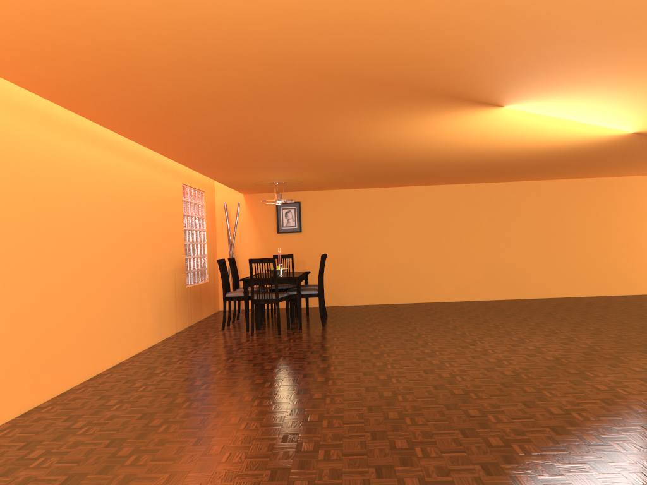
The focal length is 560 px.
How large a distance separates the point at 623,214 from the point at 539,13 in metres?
7.04

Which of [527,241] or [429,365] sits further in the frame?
[527,241]

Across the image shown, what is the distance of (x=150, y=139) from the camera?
402cm

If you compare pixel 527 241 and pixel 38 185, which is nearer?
pixel 38 185

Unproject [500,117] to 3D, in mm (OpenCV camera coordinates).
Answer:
(1186, -839, 3748)

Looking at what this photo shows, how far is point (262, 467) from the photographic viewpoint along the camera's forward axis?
91.4 inches

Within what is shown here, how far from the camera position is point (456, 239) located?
323 inches

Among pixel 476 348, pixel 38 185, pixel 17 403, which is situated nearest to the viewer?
pixel 17 403

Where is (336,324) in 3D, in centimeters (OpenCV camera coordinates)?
(15, 93, 633)

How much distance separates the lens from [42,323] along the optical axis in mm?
3516

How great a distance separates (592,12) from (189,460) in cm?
240

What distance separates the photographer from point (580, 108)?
11.8ft

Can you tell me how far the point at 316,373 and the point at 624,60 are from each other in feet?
8.77

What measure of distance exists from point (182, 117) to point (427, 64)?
5.10 ft

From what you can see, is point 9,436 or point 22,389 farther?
point 22,389

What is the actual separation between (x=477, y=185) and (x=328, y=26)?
6516 mm

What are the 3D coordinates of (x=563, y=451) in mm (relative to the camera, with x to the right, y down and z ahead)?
(1007, 878, 2348)

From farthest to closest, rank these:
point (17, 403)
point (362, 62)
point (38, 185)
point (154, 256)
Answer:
point (154, 256)
point (38, 185)
point (17, 403)
point (362, 62)

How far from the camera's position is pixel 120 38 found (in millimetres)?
2095

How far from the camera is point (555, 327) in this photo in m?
5.52

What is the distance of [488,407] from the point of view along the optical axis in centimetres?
302

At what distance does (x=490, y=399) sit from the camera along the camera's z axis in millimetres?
3154

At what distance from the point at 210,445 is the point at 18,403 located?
4.53 feet
